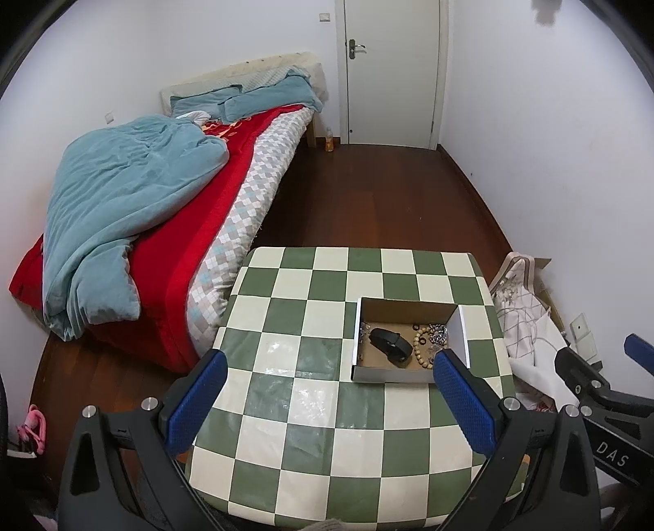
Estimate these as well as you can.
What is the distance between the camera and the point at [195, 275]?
Around 51.2 cm.
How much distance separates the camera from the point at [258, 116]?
It's 138.0 cm away.
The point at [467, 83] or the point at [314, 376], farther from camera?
Probably the point at [467, 83].
